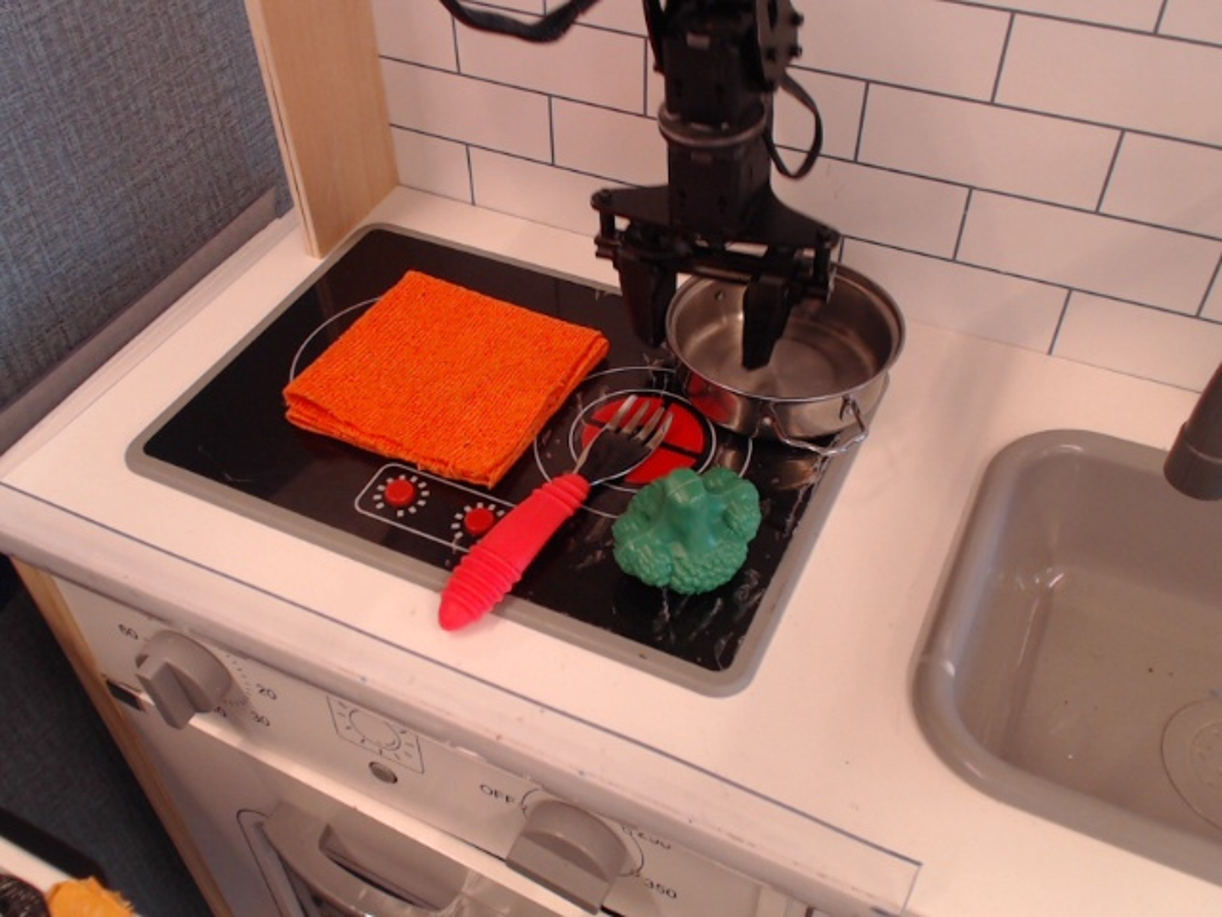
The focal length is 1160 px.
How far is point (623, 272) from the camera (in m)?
0.48
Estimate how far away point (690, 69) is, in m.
0.41
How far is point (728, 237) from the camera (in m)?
0.45
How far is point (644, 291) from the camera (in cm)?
48.7
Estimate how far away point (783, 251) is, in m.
0.46
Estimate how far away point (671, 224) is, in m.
0.46
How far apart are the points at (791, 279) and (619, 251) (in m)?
0.07
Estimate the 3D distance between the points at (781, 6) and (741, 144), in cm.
4.8
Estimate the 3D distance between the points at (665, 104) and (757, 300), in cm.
8.5
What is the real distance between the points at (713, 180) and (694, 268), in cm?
4.9
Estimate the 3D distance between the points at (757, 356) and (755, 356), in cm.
0.1
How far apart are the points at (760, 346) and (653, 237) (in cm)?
6.4
